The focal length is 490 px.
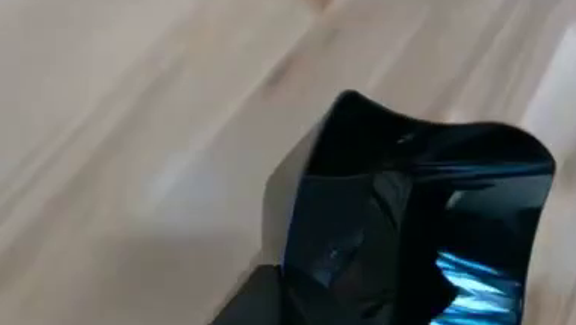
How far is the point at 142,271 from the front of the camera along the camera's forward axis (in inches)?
6.64

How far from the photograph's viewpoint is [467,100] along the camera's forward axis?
275 millimetres

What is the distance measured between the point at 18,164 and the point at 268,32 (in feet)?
0.38

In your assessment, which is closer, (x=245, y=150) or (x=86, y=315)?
(x=86, y=315)

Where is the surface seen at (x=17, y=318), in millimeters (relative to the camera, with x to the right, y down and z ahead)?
(-87, 50, 145)

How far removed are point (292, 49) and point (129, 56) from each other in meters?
0.07

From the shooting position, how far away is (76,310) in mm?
154

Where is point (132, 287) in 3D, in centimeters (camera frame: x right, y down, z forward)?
(-5.5, 4.4, 16.6)

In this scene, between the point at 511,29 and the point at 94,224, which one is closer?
the point at 94,224

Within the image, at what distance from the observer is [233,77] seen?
0.20m

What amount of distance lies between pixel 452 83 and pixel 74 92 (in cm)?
19.2

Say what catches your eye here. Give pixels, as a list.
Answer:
- glossy black mini plate (434, 257)

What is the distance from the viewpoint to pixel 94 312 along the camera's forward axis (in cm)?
15.7

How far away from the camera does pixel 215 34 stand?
205 mm

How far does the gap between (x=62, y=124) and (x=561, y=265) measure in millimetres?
275

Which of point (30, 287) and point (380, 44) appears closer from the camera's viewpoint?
point (30, 287)

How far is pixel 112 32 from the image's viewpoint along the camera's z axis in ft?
0.60

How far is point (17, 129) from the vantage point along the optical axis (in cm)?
15.7
